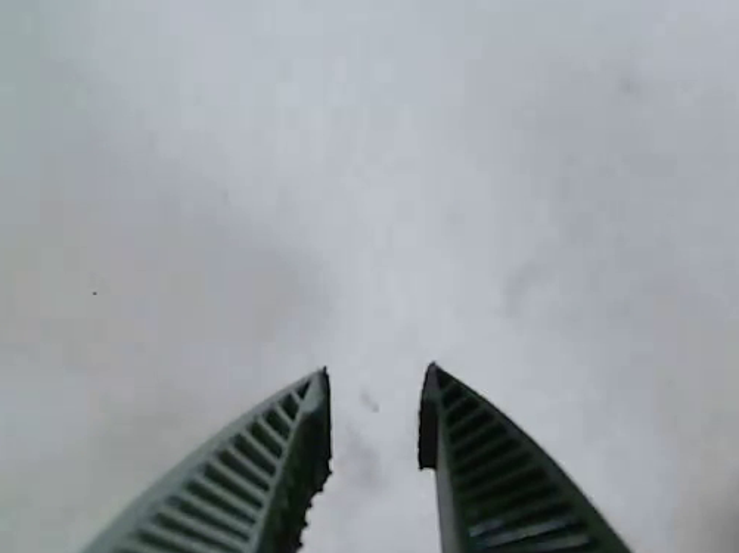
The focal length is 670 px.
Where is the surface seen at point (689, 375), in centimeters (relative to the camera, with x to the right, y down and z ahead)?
(8.3, 2.6, 17.8)

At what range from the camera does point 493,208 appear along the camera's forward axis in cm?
17.4

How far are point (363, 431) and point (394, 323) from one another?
28 millimetres

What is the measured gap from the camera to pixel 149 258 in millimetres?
165

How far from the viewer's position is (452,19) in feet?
0.57

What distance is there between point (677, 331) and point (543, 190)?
5.1 centimetres

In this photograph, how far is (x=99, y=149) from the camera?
165 mm

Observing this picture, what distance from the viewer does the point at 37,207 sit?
0.535 ft

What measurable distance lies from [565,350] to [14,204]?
0.469 ft

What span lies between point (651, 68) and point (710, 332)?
71mm

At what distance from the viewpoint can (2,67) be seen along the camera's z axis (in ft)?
0.53

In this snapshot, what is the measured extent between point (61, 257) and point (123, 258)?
0.049 feet

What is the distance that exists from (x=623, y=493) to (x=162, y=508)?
0.419 feet

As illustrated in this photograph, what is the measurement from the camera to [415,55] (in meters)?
0.17

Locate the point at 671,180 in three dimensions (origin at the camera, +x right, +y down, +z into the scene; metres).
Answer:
(0.079, -0.025, 0.179)

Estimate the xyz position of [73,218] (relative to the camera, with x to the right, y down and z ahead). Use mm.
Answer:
(-73, -14, 164)

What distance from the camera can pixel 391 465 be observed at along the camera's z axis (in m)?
0.17

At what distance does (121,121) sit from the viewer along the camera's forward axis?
6.50 inches
